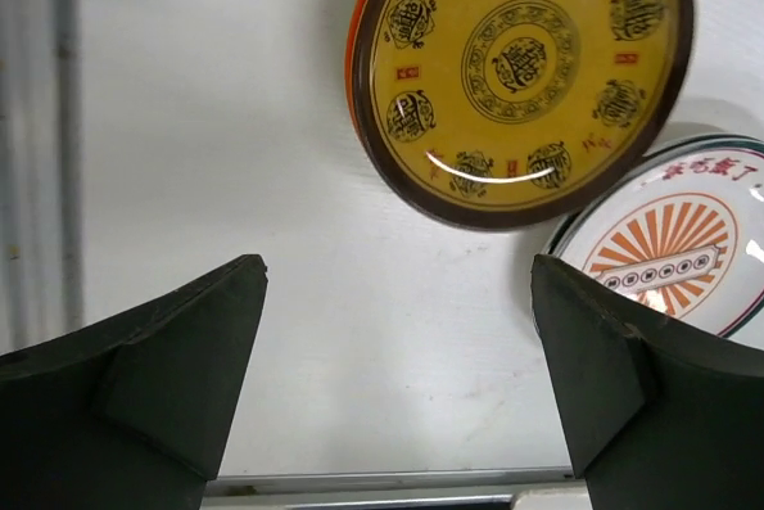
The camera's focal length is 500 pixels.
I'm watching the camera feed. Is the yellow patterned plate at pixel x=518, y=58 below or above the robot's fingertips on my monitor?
Above.

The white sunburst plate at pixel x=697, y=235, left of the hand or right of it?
Right.

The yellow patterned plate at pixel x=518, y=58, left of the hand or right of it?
Right.

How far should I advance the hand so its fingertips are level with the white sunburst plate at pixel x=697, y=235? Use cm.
Approx. 10.1 cm.

